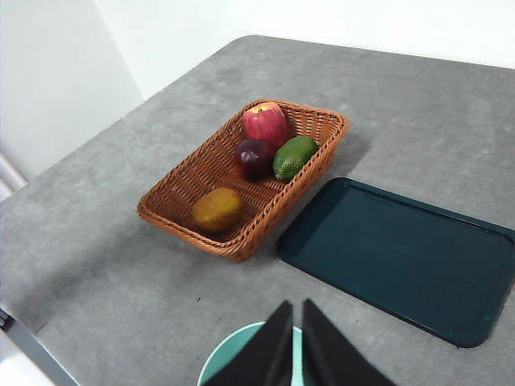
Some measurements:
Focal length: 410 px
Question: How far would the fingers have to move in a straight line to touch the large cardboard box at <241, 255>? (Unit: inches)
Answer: large cardboard box not visible

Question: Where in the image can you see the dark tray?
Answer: <406, 258>

